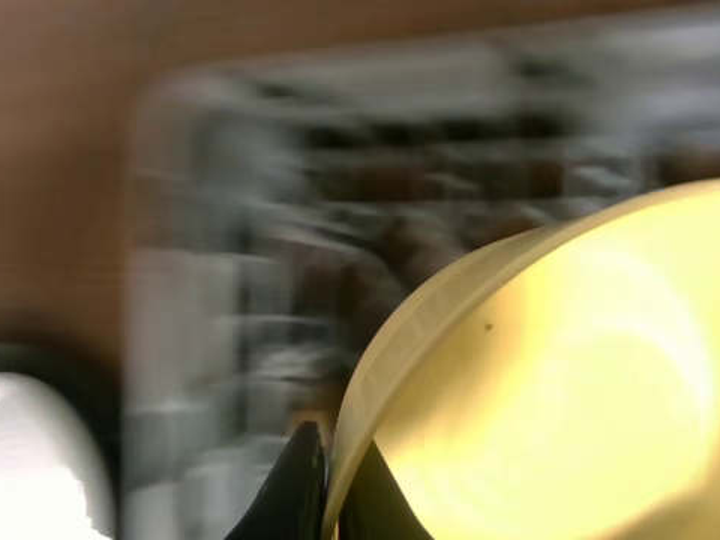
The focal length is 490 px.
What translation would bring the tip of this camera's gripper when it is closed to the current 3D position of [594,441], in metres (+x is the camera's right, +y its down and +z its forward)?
(0.066, 0.009, 0.032)

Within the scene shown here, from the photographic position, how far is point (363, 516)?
6.1 centimetres

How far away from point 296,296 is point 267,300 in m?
0.018

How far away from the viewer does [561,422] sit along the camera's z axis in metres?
0.126

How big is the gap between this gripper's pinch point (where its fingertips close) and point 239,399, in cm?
18.9

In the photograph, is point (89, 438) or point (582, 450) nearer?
point (582, 450)

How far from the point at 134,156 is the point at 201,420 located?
0.180 metres

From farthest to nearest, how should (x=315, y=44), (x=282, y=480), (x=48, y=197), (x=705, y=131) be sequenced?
1. (x=48, y=197)
2. (x=315, y=44)
3. (x=705, y=131)
4. (x=282, y=480)

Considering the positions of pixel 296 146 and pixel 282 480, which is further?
pixel 296 146

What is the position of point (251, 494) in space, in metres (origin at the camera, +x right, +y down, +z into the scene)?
(-0.058, 0.119, 0.254)

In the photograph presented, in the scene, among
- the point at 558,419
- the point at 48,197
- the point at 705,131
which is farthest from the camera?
the point at 48,197

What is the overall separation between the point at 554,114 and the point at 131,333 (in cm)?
28.1

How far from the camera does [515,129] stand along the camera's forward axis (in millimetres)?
236

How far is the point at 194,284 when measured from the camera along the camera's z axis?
0.300 metres

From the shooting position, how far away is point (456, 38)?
26.0cm

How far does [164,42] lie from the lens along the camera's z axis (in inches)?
12.22

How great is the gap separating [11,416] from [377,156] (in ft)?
1.056

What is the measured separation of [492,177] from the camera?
24.1 centimetres

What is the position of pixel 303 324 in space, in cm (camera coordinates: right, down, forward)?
(-3.1, 3.0, 26.5)

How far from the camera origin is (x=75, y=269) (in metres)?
0.329

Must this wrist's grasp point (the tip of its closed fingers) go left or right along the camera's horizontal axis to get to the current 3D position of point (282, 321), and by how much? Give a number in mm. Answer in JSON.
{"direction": "left", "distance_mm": 36}

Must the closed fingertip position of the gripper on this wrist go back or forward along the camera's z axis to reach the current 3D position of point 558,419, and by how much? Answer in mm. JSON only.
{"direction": "forward", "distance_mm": 31}

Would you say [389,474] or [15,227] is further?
[15,227]

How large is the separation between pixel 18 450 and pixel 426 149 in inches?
13.85

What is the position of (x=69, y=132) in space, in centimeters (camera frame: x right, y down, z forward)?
(-20.7, -9.8, 33.1)

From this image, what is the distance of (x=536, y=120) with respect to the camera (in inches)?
9.19

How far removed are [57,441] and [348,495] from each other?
34.3 cm
